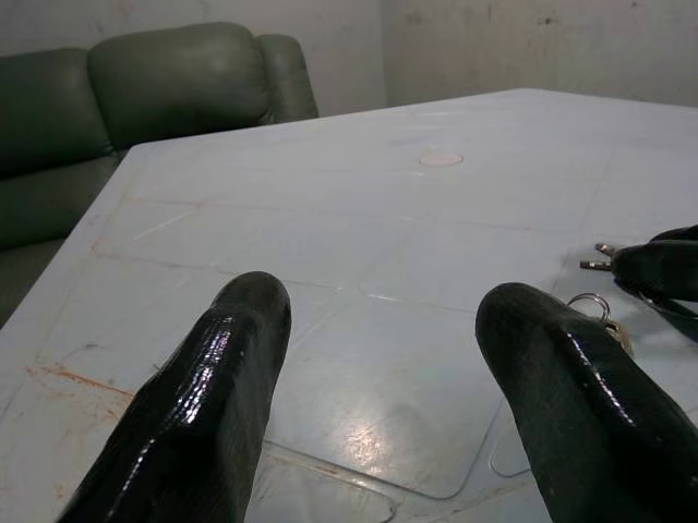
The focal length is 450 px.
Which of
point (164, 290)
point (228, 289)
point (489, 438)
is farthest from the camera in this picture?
point (164, 290)

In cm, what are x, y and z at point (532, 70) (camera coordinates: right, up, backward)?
(41.6, 44.3, -103.9)

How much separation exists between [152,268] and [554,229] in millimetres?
304

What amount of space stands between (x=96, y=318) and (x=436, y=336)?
0.705 ft

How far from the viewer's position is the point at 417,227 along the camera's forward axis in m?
0.35

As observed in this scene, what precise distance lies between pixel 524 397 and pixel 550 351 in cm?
1.5

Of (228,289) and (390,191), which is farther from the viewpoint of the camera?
(390,191)

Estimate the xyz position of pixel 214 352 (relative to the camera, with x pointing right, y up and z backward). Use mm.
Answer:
(-21, -14, -68)

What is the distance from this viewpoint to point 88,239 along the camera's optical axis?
416 mm

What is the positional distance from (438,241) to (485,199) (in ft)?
0.30

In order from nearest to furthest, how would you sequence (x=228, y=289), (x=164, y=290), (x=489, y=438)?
(x=228, y=289), (x=489, y=438), (x=164, y=290)

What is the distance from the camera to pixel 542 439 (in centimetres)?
7.7

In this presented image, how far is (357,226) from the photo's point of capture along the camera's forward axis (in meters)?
0.37

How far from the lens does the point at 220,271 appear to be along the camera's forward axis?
12.78 inches

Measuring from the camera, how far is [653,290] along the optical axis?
226 millimetres

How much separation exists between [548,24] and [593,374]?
1.12 m

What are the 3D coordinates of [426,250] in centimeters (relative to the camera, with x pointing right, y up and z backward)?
(5.2, 0.7, -31.8)

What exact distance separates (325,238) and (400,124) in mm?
424

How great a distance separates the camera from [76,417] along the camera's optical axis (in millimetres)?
208

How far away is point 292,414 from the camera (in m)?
0.20

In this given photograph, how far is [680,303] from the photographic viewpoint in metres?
0.22

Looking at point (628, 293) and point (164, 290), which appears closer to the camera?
point (628, 293)

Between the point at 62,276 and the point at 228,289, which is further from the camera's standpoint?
the point at 62,276
